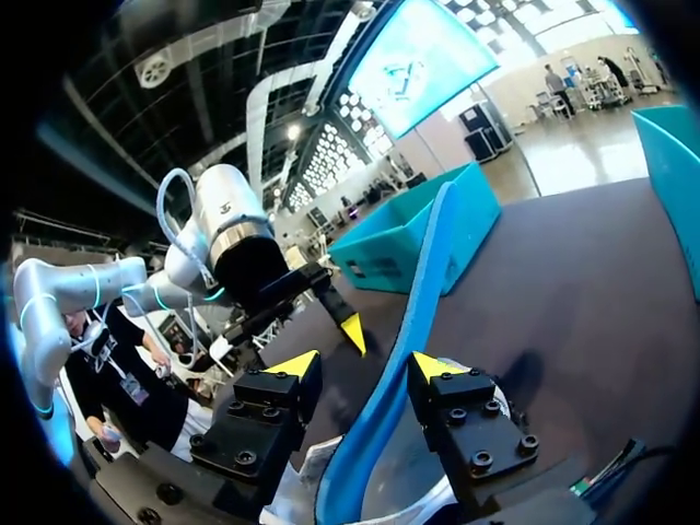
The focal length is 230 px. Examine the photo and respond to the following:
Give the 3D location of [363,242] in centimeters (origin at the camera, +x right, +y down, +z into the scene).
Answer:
(-0.3, -5.4, 46.0)

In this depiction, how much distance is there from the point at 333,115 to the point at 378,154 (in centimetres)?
185.7

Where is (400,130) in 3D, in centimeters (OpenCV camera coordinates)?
(26.1, -101.2, 145.4)

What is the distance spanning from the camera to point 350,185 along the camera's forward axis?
254.81 inches

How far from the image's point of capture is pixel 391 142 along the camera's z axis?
17.636ft

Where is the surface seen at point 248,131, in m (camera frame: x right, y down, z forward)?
(-2.918, -3.448, 4.493)

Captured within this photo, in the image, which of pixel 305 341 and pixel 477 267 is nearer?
pixel 477 267

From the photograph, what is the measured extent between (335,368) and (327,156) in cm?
702.6

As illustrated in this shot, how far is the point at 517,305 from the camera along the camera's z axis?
250mm

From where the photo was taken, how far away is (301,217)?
22.120 ft

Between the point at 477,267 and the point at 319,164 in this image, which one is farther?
the point at 319,164

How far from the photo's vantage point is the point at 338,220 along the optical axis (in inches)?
262.04

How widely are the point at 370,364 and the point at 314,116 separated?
285.24 inches

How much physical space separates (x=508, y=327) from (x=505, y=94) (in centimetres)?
618.8

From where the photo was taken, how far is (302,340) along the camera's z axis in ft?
1.975

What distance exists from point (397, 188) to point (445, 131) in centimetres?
217.9

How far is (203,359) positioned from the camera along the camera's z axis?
2760 mm

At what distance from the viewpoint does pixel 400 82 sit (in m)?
1.110

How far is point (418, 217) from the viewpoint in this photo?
0.350 metres

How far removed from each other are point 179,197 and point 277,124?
3346 millimetres

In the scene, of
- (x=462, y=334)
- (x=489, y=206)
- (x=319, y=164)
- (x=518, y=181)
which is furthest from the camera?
(x=319, y=164)

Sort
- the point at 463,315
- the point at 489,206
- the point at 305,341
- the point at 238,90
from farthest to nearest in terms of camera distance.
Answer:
the point at 238,90, the point at 305,341, the point at 489,206, the point at 463,315

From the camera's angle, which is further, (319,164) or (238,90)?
(319,164)
